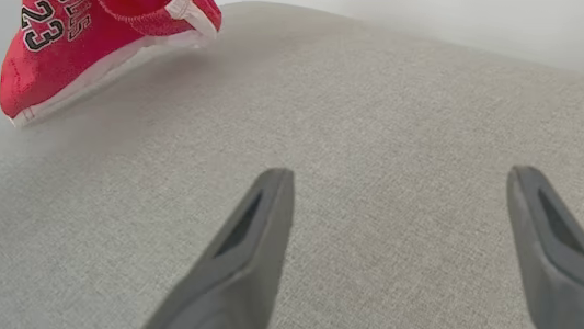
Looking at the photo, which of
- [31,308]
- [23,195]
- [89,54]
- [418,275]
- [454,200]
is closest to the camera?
[418,275]

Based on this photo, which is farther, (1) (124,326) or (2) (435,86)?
(2) (435,86)

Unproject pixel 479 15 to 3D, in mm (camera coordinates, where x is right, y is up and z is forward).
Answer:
(209, 169, 575)

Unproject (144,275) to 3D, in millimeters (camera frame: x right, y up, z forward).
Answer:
(-77, -59, 321)

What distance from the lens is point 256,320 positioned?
0.090 metres

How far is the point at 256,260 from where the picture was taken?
3.52 inches

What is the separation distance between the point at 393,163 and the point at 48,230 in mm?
220

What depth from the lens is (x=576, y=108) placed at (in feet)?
1.109

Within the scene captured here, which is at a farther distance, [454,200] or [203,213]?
[203,213]

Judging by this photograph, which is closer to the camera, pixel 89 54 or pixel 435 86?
pixel 435 86

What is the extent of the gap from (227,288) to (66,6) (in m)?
0.416

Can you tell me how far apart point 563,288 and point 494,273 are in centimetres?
19.1

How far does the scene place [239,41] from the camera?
0.532 metres

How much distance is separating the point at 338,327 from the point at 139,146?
0.223 metres

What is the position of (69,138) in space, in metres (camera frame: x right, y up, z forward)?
(-0.167, 0.021, 0.459)

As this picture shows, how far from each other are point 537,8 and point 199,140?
363 millimetres

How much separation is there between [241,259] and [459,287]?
7.59 inches

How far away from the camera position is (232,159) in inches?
14.74

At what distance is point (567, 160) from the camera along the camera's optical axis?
0.297m

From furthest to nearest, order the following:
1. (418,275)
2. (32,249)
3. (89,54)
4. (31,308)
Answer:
(89,54), (32,249), (31,308), (418,275)

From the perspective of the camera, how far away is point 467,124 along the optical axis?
0.345m

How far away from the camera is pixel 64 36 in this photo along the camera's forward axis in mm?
454

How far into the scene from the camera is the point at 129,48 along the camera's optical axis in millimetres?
477
